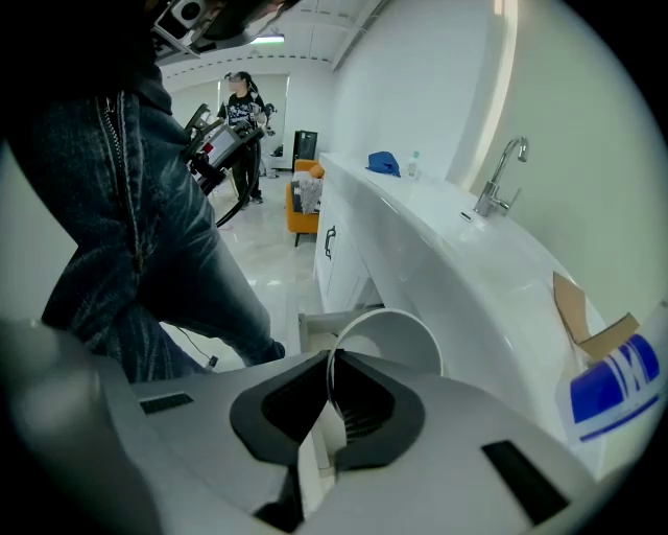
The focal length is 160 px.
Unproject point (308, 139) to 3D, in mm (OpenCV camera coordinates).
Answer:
(-548, -2876, 2739)

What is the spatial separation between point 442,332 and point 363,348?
2.56 inches

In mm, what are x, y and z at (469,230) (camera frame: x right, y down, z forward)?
(386, -122, 355)

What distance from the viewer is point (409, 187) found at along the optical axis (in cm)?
46.6

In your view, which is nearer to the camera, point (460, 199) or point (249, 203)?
point (460, 199)

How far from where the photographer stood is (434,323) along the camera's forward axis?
10.6cm

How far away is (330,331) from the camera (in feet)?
1.092

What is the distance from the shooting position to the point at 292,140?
3.020 m

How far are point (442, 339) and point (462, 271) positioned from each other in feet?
0.167

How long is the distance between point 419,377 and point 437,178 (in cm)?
83.0

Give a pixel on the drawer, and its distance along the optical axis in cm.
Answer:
(312, 318), 29.3 cm

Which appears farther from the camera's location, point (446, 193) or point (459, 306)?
point (446, 193)

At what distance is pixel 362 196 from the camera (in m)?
0.214

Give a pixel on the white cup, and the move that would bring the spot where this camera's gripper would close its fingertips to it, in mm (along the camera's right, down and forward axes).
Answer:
(408, 340), offset (70, 3, 11)

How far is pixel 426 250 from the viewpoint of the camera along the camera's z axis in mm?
107

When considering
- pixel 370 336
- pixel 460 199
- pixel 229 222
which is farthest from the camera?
pixel 229 222

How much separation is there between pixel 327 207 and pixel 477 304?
67.0 centimetres

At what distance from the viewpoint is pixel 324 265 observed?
2.472 feet

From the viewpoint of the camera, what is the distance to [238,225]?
149.7 centimetres
